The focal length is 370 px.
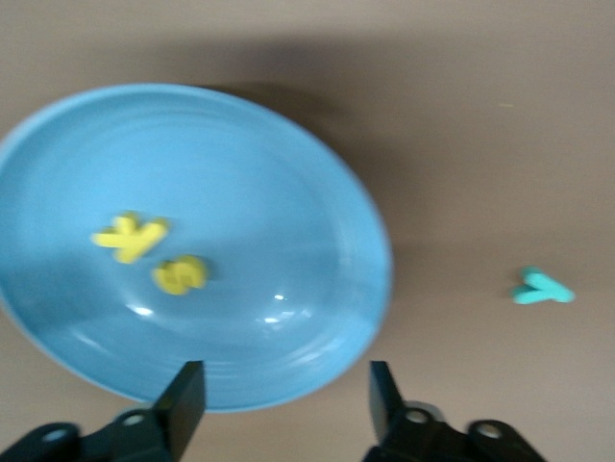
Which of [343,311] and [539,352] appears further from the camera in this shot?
[539,352]

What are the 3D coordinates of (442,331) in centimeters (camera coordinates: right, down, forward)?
(8.6, 6.3, 24.2)

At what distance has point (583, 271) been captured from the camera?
22.1 cm

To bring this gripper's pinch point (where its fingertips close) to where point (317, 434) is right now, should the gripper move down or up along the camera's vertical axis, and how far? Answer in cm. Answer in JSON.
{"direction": "down", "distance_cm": 9.7}

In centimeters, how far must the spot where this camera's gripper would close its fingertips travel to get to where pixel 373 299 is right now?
6.0

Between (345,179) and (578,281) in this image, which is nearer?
(345,179)

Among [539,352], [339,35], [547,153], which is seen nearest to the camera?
[339,35]

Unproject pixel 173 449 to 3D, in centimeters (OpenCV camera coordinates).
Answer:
(-4.3, 6.8, 11.7)

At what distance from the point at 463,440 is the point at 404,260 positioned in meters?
0.117

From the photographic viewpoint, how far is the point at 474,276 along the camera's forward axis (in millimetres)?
220

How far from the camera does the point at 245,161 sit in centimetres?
17.4

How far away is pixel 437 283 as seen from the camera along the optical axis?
0.222 m

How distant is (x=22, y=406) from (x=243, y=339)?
0.184m

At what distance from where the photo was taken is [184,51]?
15.6 centimetres

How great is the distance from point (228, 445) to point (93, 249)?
199mm

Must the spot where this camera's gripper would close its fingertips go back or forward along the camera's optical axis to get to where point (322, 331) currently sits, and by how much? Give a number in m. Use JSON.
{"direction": "forward", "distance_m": 0.056}

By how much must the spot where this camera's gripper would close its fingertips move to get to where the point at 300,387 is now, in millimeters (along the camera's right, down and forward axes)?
(4, 31, 64)

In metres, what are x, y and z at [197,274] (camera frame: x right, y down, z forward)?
(-0.062, 0.022, 0.203)

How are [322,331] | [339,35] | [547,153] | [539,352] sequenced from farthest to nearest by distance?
[539,352] → [322,331] → [547,153] → [339,35]

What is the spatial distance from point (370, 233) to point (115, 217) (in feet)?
0.417

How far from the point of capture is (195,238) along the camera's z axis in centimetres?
19.5

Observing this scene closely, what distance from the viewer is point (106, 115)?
0.500ft

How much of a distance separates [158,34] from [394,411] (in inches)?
6.64

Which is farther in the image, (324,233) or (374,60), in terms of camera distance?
(324,233)

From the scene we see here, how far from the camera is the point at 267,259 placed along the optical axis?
20.3cm

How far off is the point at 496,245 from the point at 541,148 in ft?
0.186

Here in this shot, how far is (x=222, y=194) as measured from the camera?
0.183 metres
